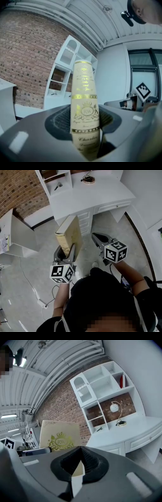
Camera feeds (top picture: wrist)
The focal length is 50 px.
The camera's distance to the book at 84,104 comes out to 3.1 inches.
The additional distance from the camera to the spot at pixel 118,70, beyond the spot at pixel 87,106, is 40.6 inches.
Relative to the camera, the spot at pixel 67,83 sits at a depth of 43.8 inches.
